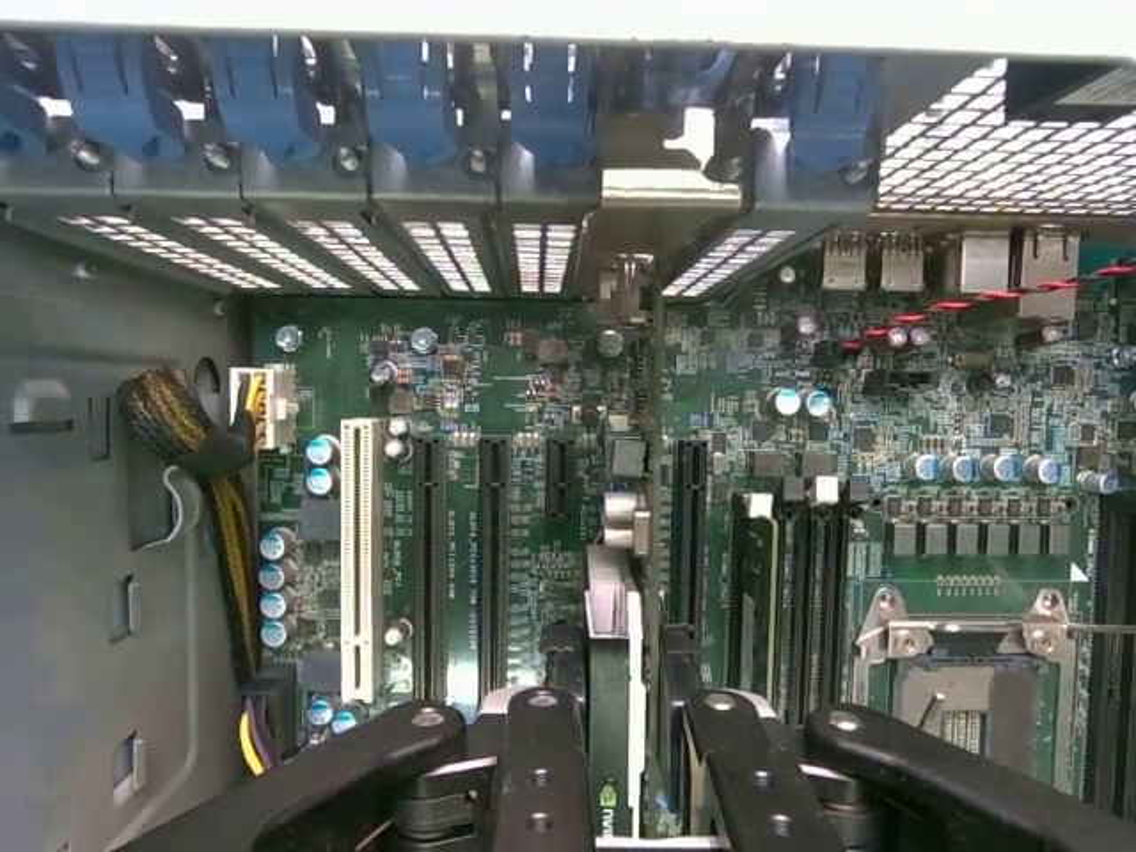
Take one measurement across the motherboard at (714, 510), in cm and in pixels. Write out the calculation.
True size ≈ 27.4 cm
Edges: (258, 482), (1098, 535)
Apparent size = √((1098 − 258)² + (535 − 482)²) = 842 px
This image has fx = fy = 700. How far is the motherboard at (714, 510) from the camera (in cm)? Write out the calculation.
Depth = focal length × true size / apparent size = 700 × 27.4 / 842 = 22.8 cm
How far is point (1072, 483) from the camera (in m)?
0.229
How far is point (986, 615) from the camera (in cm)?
22.9
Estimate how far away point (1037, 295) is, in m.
0.194
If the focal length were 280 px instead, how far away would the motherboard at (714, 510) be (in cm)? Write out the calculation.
Depth = focal length × true size / apparent size = 280 × 27.4 / 842 = 9.1 cm
